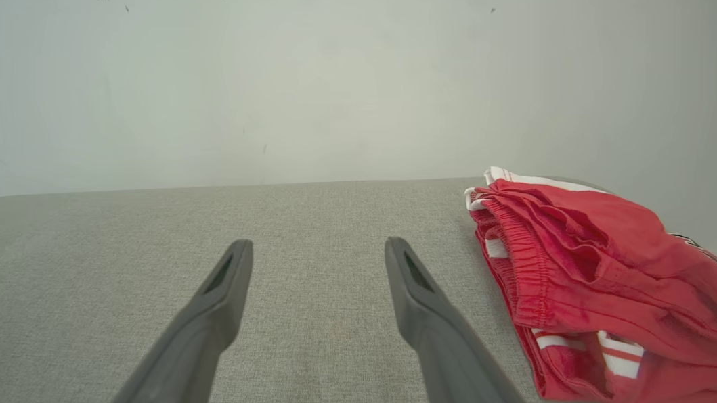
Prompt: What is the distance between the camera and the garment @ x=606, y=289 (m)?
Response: 0.183

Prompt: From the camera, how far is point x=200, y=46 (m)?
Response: 0.545

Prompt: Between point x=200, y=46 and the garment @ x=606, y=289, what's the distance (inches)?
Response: 24.3

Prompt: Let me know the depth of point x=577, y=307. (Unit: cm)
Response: 18.8

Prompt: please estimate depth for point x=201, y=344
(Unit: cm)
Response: 6.6

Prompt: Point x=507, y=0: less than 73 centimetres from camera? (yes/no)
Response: yes

